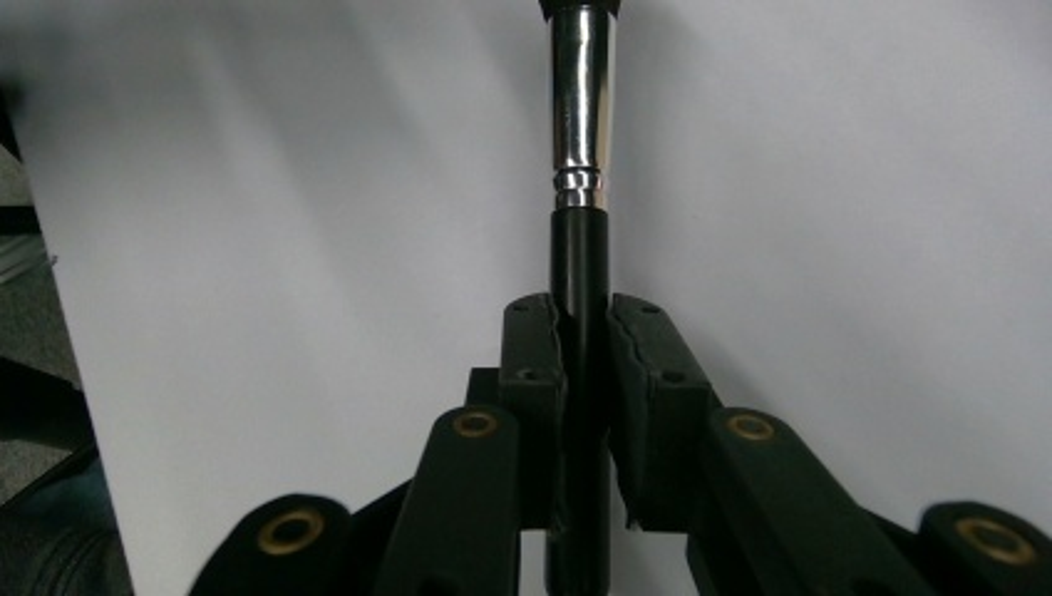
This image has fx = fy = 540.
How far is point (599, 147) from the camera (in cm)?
9.6
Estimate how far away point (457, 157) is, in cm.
14.9
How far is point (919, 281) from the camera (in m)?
0.12
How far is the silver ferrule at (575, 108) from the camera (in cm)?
9.5
